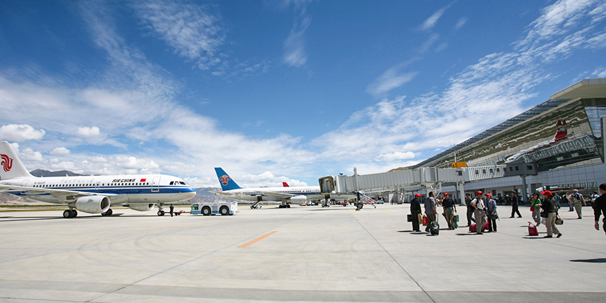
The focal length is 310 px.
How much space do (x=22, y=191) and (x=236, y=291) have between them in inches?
1357

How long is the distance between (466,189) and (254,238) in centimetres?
7735

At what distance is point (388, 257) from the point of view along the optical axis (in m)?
7.80

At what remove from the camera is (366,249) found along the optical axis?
30.0 ft

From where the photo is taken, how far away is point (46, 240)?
1227 cm

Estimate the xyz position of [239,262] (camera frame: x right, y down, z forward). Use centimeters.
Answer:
(-155, 271, 744)

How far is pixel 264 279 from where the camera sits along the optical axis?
5.86 metres

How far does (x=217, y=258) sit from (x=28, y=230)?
1513 cm

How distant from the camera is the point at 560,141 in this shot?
41.8 metres

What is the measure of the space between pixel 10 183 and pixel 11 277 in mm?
34306

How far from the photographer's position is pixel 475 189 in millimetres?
71062

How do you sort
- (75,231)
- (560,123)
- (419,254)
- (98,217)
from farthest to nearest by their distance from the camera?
(560,123), (98,217), (75,231), (419,254)

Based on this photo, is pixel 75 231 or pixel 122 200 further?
pixel 122 200

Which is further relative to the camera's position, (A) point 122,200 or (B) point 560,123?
(B) point 560,123

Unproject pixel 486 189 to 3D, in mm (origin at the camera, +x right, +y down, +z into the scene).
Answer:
(38425, 7967, 64062)

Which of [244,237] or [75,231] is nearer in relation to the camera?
[244,237]

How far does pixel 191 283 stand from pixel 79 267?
138 inches

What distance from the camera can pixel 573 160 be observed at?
40156 millimetres

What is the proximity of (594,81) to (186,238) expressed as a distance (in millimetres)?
46933

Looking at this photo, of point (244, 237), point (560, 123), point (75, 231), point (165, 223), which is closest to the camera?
point (244, 237)

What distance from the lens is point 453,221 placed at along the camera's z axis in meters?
14.3

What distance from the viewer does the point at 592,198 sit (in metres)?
31.5

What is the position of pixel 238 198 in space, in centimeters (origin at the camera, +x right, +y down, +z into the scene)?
(-1305, 950, 6209)
